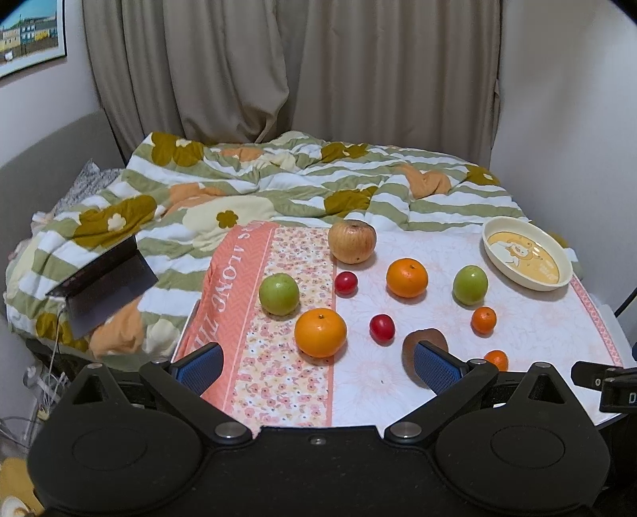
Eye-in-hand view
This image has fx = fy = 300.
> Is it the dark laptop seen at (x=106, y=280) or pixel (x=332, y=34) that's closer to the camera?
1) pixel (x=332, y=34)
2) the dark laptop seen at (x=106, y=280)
2
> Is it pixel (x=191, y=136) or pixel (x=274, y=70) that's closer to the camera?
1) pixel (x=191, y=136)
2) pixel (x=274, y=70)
2
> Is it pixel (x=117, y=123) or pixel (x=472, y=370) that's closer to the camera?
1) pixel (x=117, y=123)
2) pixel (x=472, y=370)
2
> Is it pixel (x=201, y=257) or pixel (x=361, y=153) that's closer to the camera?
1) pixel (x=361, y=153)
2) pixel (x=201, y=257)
2
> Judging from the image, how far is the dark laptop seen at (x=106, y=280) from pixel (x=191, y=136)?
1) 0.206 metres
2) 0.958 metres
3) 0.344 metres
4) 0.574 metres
2
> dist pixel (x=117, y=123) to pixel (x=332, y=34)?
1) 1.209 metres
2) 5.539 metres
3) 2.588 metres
1
